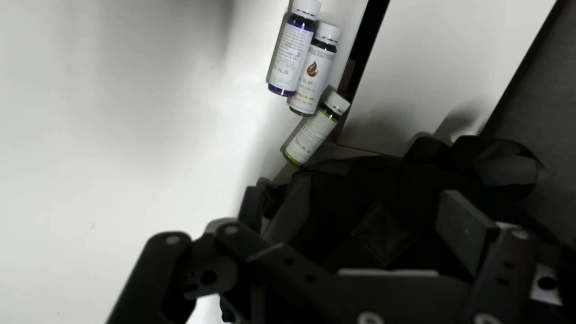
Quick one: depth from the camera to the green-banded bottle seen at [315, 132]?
304 mm

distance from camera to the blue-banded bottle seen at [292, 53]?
268 mm

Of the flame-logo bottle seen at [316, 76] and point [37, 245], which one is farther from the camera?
Point [37, 245]

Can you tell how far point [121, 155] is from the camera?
310 mm

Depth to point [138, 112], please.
294 mm

